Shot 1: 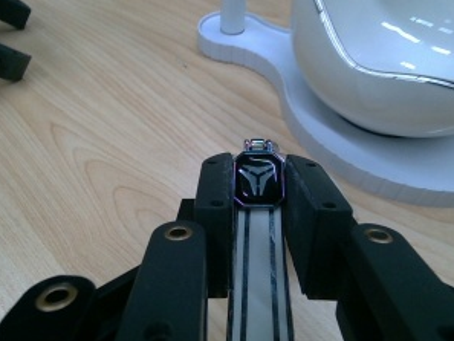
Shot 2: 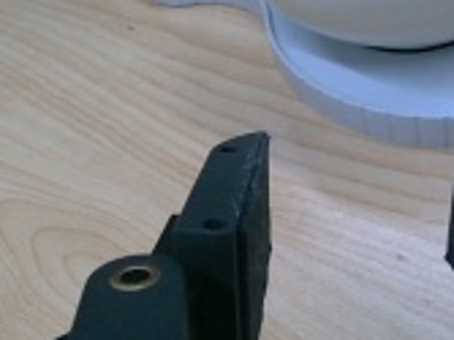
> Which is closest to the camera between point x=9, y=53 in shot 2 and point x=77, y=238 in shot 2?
point x=77, y=238 in shot 2
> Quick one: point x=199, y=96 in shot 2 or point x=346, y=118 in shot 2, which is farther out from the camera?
point x=199, y=96 in shot 2
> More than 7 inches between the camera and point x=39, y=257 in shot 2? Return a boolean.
true
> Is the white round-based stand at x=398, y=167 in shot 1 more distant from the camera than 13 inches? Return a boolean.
false
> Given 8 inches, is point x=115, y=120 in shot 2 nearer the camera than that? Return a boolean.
false
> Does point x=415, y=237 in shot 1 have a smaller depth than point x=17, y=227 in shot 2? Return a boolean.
true
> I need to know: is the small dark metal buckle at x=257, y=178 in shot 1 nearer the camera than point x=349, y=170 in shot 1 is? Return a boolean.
true
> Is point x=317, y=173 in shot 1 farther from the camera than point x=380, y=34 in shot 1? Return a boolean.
false
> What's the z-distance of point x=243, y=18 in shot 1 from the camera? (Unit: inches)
10.5 inches
